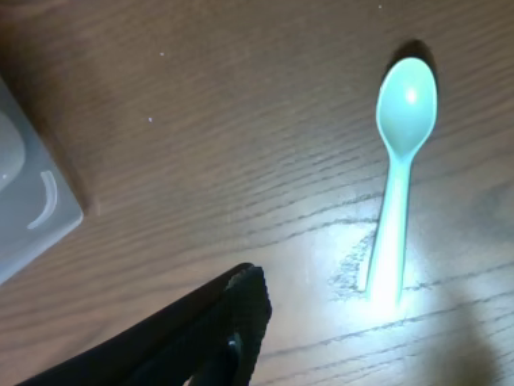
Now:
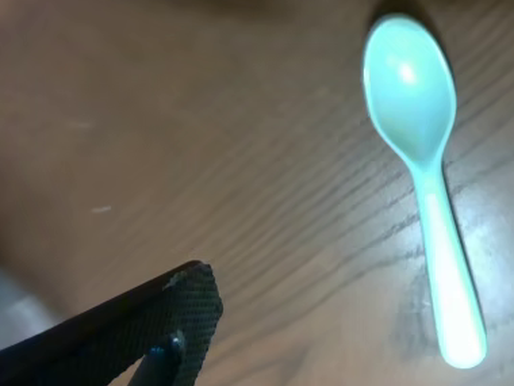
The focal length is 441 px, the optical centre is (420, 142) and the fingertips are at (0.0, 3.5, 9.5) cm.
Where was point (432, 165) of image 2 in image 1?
[405, 160]
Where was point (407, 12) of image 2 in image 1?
[422, 56]
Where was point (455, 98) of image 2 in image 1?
[434, 121]
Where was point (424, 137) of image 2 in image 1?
[406, 139]
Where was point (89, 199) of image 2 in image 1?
[146, 109]
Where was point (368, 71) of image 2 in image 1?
[386, 85]
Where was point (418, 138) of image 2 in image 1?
[402, 139]
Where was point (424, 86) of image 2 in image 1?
[418, 106]
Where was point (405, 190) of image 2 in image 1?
[379, 173]
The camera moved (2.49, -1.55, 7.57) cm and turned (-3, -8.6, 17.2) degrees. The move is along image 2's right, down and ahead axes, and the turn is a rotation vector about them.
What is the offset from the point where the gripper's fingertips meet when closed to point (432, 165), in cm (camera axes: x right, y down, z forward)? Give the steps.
Match in image 1: (405, 160)
Lens distortion: small
Corrected for the turn = (405, 160) rotated by (3, 8.6, -17.2) degrees = (473, 131)
Parallax in x = 473 - 432 = 41 px
Pixels from centre = 473 - 420 = 53 px
Depth = (focal length × move right - pixels from centre × move ahead) / parallax = (441 × 2.49 - 53 × 7.57) / 41 = (1098.09 - 401.21) / 41 = 696.88 / 41 = 17.0 cm
Right of the camera = (x - centre x) × depth / focal length = (432 - 420) × 17.0 / 441 = 0.5 cm
Down from the camera = (y - centre y) × depth / focal length = (165 - 142) × 17.0 / 441 = 0.9 cm
From the fingertips = (right, down, depth) - fingertips = (0.5, 0.9, 17.0) - (0.0, 3.5, 9.5) = (0.5, -2.6, 7.5) cm
Is that point where the fingertips would close? no
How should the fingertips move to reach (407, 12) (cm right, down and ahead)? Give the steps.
Match in image 1: (422, 56)
Lens distortion: small
Corrected for the turn = (422, 56) rotated by (3, 8.6, -17.2) degrees = (458, 25)
Parallax in x = 458 - 407 = 51 px
Pixels from centre = 458 - 420 = 38 px
Depth = (focal length × move right - pixels from centre × move ahead) / parallax = (441 × 2.49 - 38 × 7.57) / 51 = (1098.09 - 287.66) / 51 = 810.43 / 51 = 15.9 cm
Right of the camera = (x - centre x) × depth / focal length = (407 - 420) × 15.9 / 441 = -0.5 cm
Down from the camera = (y - centre y) × depth / focal length = (12 - 142) × 15.9 / 441 = -4.7 cm
From the fingertips = (right, down, depth) - fingertips = (-0.5, -4.7, 15.9) - (0.0, 3.5, 9.5) = (-0.5, -8.2, 6.4) cm
Is that point where the fingertips would close? no
